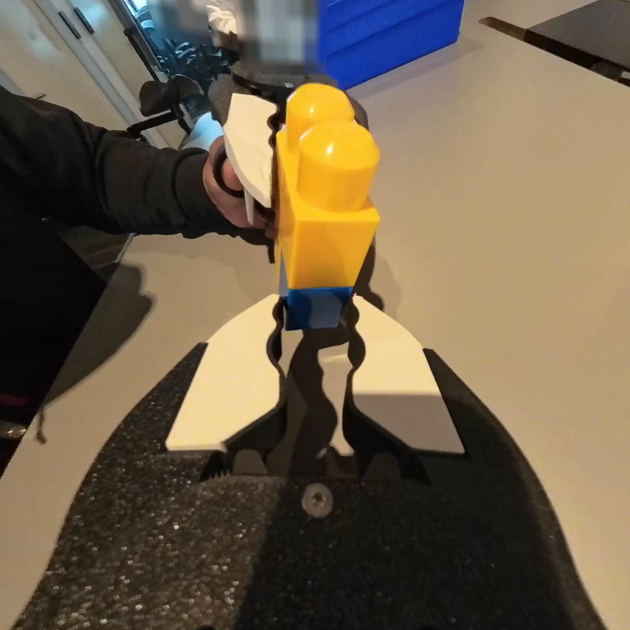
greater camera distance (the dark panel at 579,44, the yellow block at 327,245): the dark panel
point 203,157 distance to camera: 27.2 cm
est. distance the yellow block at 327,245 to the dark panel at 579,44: 46.7 cm
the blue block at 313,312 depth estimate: 13.0 cm
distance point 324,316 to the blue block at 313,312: 0.7 cm
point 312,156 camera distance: 8.0 cm
